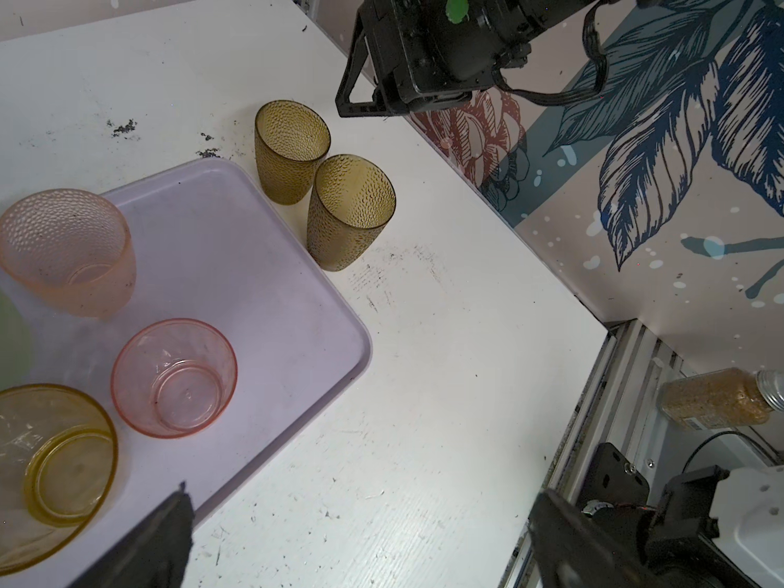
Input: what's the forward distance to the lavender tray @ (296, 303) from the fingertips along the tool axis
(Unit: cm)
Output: 26.0 cm
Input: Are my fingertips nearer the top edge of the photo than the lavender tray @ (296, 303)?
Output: no
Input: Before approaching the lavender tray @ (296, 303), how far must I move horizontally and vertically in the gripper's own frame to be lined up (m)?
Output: 0.062 m left; 0.072 m down
